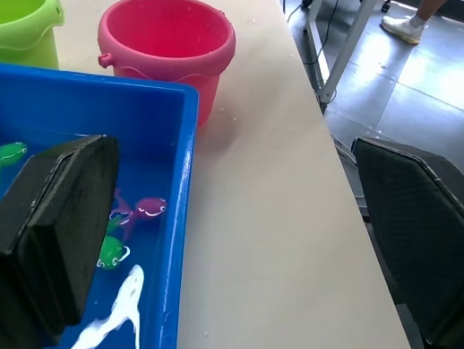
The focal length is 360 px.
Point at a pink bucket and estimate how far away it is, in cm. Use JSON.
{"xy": [168, 38], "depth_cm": 34.7}
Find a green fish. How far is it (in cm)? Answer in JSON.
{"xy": [7, 154], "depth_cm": 27.2}
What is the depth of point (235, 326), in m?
0.23
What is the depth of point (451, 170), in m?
0.07
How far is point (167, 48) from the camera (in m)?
0.35
